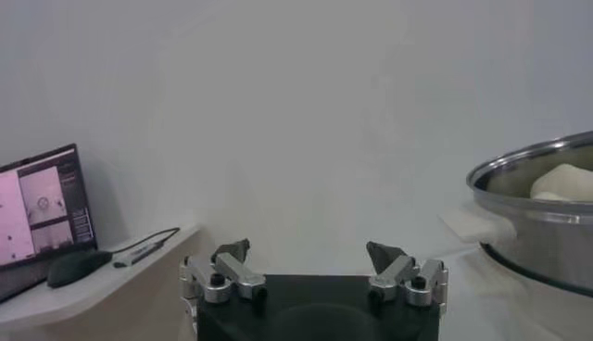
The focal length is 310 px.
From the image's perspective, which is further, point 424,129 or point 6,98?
point 6,98

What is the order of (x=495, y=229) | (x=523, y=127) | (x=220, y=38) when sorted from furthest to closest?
(x=220, y=38), (x=523, y=127), (x=495, y=229)

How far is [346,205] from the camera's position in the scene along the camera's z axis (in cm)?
67.3

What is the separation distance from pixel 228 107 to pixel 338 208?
0.337m

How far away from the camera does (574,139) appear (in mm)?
388

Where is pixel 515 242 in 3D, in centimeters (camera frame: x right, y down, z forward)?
(19.5, 6.3, 27.1)

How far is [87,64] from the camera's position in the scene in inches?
28.91

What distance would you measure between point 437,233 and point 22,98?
1.067 metres

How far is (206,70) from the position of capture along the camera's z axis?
687mm

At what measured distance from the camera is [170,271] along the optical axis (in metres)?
0.767

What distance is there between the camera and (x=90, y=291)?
42.9 centimetres

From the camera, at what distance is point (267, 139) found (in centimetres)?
68.3

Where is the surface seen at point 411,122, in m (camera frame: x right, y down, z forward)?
(0.236, -0.101, 0.630)

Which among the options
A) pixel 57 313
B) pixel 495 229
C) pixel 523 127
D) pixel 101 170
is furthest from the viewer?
pixel 101 170

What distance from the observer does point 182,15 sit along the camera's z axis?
68.1cm

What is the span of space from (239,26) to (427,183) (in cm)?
52.6

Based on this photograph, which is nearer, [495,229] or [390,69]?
[495,229]

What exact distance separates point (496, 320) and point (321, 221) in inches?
14.16

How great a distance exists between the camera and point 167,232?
661 mm

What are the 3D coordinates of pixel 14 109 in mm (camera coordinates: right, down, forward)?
(-739, -161, 787)

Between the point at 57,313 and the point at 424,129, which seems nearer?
the point at 57,313

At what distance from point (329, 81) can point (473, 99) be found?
292 millimetres

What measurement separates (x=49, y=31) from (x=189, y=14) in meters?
0.373
